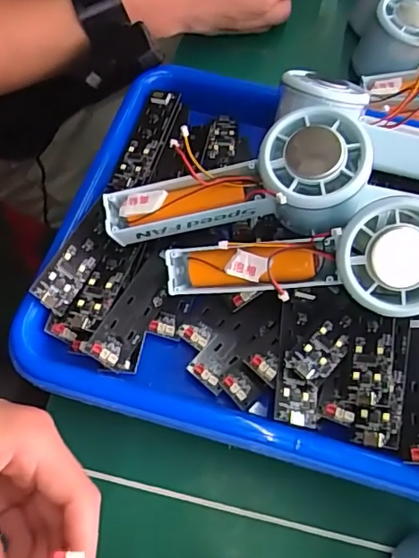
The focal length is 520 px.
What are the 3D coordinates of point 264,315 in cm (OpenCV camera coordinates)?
(3.3, 2.2, 31.9)

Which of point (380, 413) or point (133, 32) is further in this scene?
point (133, 32)

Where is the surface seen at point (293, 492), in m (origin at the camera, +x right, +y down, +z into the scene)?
(0.050, 0.126, 0.315)

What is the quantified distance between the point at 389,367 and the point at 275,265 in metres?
0.08

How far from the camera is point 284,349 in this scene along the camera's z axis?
0.30m

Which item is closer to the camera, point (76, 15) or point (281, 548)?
point (281, 548)

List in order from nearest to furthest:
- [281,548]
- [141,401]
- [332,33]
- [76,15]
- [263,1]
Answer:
[141,401]
[281,548]
[76,15]
[263,1]
[332,33]

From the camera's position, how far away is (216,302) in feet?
1.06

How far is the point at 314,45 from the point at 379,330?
0.35m

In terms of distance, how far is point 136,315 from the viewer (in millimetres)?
306

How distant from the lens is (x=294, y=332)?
309mm

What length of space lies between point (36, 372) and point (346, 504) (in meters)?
0.20

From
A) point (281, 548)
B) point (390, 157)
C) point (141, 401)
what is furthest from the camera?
point (390, 157)

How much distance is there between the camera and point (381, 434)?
0.894 feet

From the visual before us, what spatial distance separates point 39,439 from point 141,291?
0.346 ft

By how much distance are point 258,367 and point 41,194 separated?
16.98 inches

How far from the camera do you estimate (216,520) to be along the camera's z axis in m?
0.31

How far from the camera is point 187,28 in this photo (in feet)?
1.44

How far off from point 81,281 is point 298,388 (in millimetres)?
141

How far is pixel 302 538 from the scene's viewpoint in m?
0.30

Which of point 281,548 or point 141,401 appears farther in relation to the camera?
point 281,548

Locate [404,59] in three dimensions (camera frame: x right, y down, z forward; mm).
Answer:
(162, -183, 428)

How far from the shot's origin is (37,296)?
290 mm
